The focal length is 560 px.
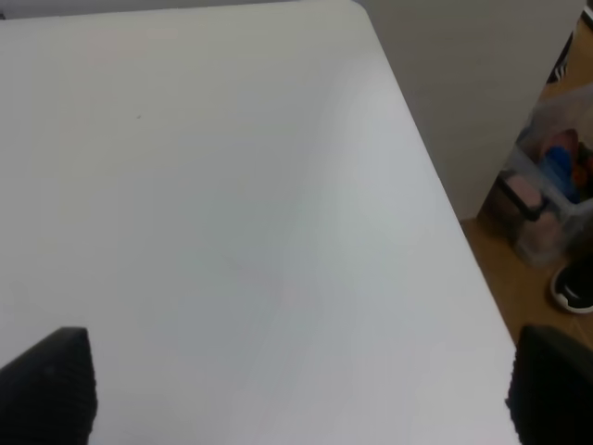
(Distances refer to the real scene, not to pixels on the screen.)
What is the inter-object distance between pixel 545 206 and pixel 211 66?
0.949 metres

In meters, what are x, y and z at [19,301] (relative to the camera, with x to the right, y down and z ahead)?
(-0.193, 0.055, 0.396)

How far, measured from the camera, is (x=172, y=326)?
1.282 ft

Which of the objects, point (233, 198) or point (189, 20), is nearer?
point (233, 198)

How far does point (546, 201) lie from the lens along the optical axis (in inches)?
49.06

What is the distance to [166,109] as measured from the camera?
1.683 ft

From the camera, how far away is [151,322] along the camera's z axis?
392mm

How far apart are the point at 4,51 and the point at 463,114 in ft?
2.354

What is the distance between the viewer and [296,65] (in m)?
0.563

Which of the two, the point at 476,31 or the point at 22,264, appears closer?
the point at 22,264

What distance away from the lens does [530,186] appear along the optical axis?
125.1 cm

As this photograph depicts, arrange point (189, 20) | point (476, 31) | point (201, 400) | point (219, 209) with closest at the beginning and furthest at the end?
point (201, 400) < point (219, 209) < point (189, 20) < point (476, 31)

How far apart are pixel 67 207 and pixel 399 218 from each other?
0.262 metres

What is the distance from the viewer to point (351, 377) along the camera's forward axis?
37.4cm

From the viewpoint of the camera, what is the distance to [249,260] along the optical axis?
0.425 metres

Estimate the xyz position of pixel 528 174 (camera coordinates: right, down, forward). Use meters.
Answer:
(0.504, -0.106, 1.248)

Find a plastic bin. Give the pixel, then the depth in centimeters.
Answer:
[547,198], 124.1 centimeters

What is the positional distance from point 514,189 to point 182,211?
39.18 inches
